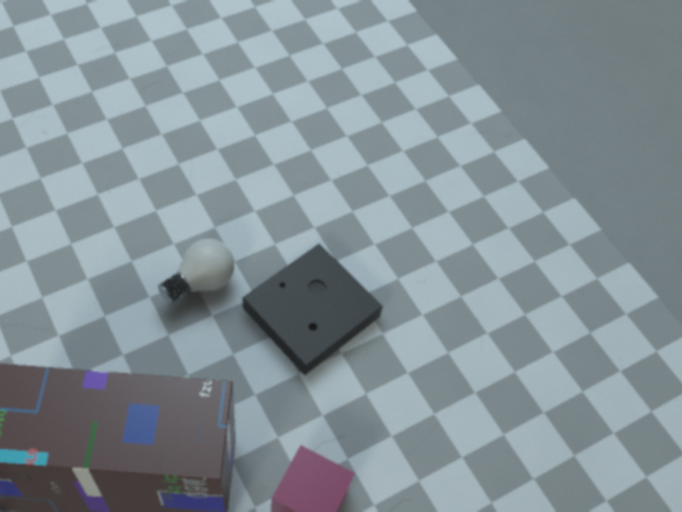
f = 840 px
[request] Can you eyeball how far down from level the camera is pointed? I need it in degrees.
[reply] 58°
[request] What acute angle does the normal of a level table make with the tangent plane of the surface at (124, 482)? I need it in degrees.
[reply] 0°
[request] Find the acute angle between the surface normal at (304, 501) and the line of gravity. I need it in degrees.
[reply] 0°
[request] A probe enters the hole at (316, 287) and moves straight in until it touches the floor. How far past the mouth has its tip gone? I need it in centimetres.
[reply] 0.3 cm
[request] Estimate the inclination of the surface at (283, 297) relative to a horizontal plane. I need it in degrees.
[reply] 0°
